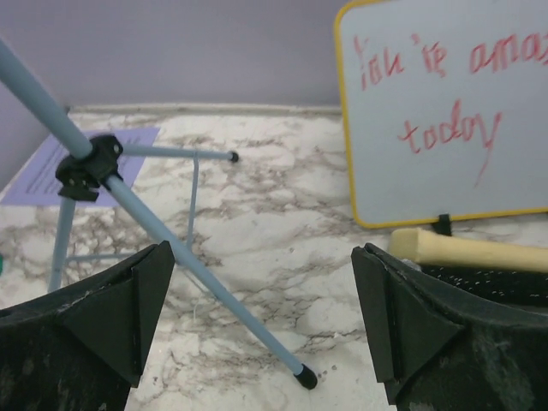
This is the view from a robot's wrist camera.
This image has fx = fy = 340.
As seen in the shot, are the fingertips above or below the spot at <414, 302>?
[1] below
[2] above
[2] above

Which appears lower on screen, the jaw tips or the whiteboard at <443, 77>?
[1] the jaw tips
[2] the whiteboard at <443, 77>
[1] the jaw tips

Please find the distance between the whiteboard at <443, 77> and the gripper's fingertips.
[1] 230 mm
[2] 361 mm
[2] 361 mm

